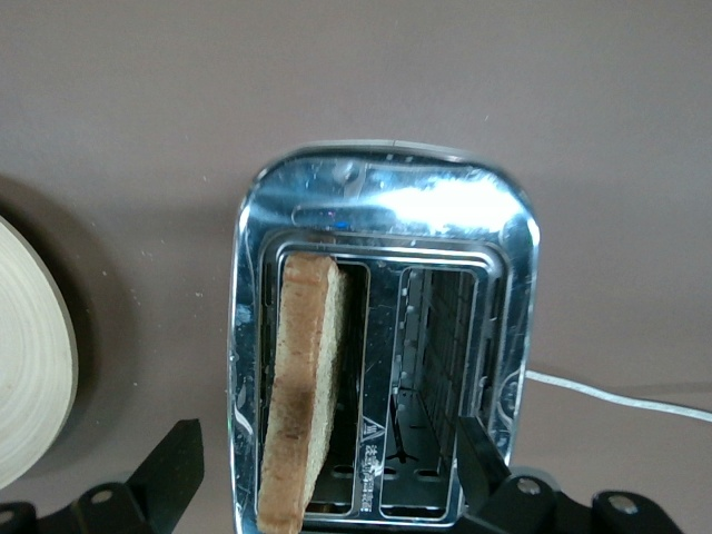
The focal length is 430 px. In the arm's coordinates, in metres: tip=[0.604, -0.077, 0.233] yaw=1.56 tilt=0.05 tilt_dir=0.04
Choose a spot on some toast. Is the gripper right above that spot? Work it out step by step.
Toast: at (303, 379)
Spot straight below the gripper: (335, 374)
Error right in the image ≈ -0.011 m
Error up in the image ≈ 0.012 m
Image right, in the arm's axes = (cos(yaw), sin(yaw)) = (cos(1.56), sin(1.56)) = (0.011, 1.000)
Image up, in the arm's axes = (-sin(yaw), cos(yaw)) = (-1.000, 0.011)
Move = error right × image right + error up × image up = -0.011 × (0.011, 1.000) + 0.012 × (-1.000, 0.011) = (-0.012, -0.011) m
Goal = tip + move = (0.604, -0.077) + (-0.012, -0.011) = (0.592, -0.088) m
Length of the move = √((-0.012)² + (-0.011)²) = 0.016 m
Lined up (within 0.02 m)? 0.016 < 0.02, so yes
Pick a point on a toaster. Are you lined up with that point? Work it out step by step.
Toaster: at (384, 189)
Spot straight below the gripper: (335, 374)
Error right in the image ≈ 0.024 m
Error up in the image ≈ 0.088 m
Image right, in the arm's axes = (cos(yaw), sin(yaw)) = (cos(1.56), sin(1.56)) = (0.011, 1.000)
Image up, in the arm's axes = (-sin(yaw), cos(yaw)) = (-1.000, 0.011)
Move = error right × image right + error up × image up = 0.024 × (0.011, 1.000) + 0.088 × (-1.000, 0.011) = (-0.088, 0.025) m
Goal = tip + move = (0.604, -0.077) + (-0.088, 0.025) = (0.516, -0.052) m
Length of the move = √((-0.088)² + 0.025²) = 0.091 m
Lined up (within 0.02 m)? 0.091 ≥ 0.02, so no
